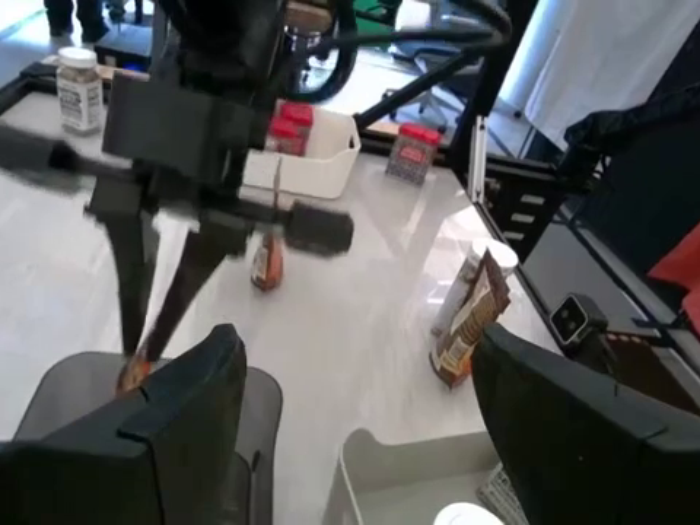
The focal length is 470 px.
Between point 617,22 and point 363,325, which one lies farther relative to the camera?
point 617,22

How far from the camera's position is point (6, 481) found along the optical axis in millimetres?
34

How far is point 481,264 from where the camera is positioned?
441 millimetres

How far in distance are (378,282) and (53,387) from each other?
363 millimetres

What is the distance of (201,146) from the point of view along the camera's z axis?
0.591 feet

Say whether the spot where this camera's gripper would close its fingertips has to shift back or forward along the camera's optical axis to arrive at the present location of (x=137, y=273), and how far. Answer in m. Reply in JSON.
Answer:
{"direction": "forward", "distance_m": 0.122}

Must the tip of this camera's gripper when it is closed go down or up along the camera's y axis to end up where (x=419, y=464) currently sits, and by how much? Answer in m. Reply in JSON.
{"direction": "down", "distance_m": 0.125}

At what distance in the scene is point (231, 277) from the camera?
492 millimetres

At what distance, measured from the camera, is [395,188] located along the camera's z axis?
0.760m

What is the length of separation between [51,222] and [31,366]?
199 mm

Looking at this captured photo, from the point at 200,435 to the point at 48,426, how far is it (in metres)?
0.236

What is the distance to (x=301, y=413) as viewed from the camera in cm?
38.5

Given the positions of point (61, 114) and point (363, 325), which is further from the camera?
point (61, 114)

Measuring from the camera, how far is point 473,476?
1.250 ft

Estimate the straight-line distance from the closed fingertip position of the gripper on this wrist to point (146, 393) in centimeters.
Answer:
5.2

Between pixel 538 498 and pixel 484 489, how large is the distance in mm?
332

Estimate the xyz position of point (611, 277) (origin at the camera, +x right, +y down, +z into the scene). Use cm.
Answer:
(133.7, 7.9, 252.2)

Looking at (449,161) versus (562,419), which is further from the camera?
(449,161)

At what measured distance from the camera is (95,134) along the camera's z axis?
64.9cm

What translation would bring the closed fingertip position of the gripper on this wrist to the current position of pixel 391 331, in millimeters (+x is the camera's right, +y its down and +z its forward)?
(40, 52, 384)

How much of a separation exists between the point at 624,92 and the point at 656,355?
1.348 metres

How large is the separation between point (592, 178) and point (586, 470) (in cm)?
99.2

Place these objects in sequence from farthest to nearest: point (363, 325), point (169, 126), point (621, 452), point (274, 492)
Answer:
point (363, 325) > point (274, 492) > point (169, 126) > point (621, 452)

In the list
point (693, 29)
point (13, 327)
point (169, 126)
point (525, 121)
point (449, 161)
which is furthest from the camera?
point (525, 121)

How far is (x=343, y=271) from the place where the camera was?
55.1 cm

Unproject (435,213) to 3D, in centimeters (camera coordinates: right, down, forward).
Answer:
(12.7, -7.4, 73.0)

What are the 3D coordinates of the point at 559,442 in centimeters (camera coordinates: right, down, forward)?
(3.2, 2.8, 7.6)
